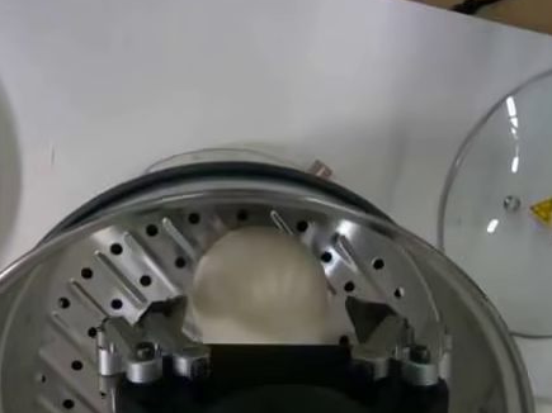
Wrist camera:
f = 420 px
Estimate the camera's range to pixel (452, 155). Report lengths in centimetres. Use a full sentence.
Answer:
In this image, the depth of pixel (452, 155) is roughly 42.1cm.
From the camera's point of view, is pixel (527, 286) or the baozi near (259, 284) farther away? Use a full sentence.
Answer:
Of the baozi near (259, 284) and pixel (527, 286), the more distant from the viewpoint is pixel (527, 286).
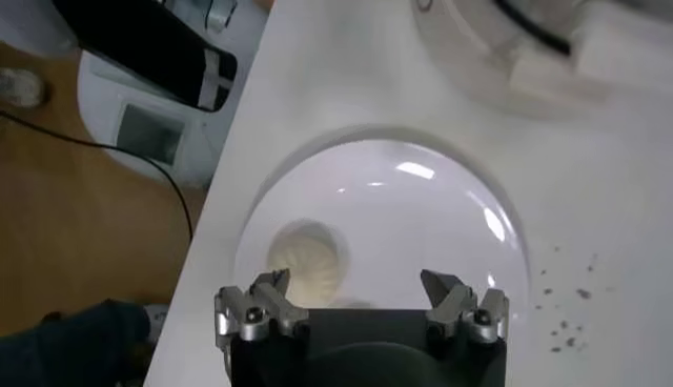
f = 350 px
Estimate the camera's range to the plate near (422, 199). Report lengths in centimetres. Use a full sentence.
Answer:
In this image, the depth of the plate near (422, 199) is roughly 39.0cm.
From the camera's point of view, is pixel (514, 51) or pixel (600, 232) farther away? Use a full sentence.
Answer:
Of pixel (600, 232) and pixel (514, 51), the more distant from the viewpoint is pixel (600, 232).
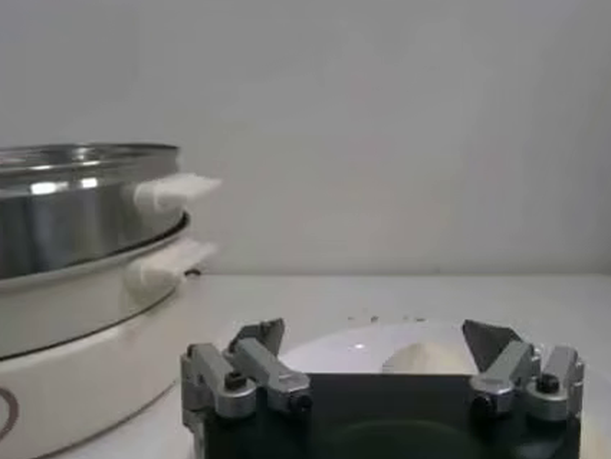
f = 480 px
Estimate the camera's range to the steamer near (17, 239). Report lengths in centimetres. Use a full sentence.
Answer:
In this image, the depth of the steamer near (17, 239) is roughly 33.2cm.
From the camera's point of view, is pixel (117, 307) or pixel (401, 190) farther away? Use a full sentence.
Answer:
Of pixel (401, 190) and pixel (117, 307), the more distant from the viewpoint is pixel (401, 190).
